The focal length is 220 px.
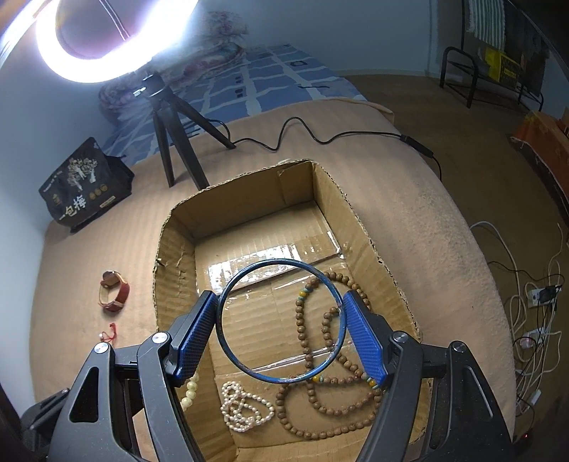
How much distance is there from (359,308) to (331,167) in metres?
0.226

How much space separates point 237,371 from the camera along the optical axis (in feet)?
0.552

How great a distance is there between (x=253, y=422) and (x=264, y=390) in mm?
33

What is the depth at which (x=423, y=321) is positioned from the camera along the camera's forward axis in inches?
6.27

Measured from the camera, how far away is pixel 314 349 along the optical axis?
0.167 meters

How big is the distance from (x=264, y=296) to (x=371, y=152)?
0.248 m

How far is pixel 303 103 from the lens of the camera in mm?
395

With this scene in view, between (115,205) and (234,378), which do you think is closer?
(234,378)

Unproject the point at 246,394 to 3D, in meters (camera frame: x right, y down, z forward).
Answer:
(-0.029, 0.135, 0.150)

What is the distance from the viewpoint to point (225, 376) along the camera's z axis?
0.546ft

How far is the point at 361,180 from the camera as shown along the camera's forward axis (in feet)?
0.849

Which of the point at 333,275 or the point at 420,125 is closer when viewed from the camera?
the point at 333,275

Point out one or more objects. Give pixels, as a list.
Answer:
- thin blue bangle (228, 334)
- white pearl strand (245, 409)
- brown wooden bead necklace (306, 341)

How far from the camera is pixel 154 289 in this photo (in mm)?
162

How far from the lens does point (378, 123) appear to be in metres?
0.325

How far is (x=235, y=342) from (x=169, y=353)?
0.130 m

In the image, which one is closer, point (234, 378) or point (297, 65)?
point (234, 378)

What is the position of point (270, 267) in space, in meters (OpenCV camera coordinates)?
(-0.009, 0.031, 0.215)
